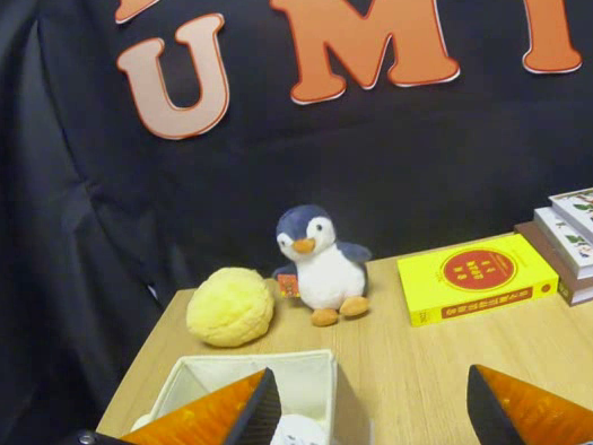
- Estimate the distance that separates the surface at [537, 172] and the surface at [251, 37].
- around 734 millimetres
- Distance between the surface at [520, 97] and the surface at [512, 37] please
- around 158 millimetres
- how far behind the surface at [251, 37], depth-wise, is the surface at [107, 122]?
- around 161 millimetres
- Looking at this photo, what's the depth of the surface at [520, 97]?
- around 653 millimetres
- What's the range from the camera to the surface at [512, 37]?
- around 597 millimetres
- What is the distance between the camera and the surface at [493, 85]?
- around 657 millimetres
